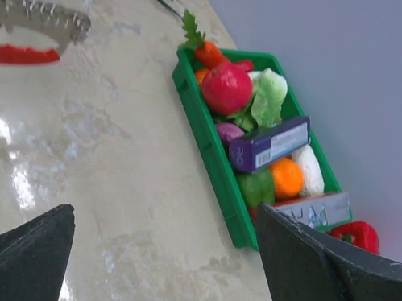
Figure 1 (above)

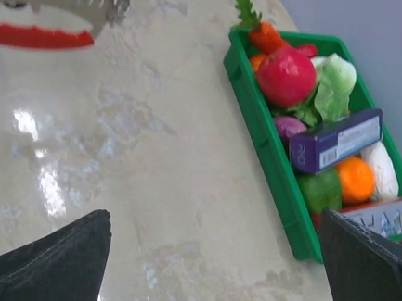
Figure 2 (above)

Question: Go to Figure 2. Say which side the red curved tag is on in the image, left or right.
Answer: Left

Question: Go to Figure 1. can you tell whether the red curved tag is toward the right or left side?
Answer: Left

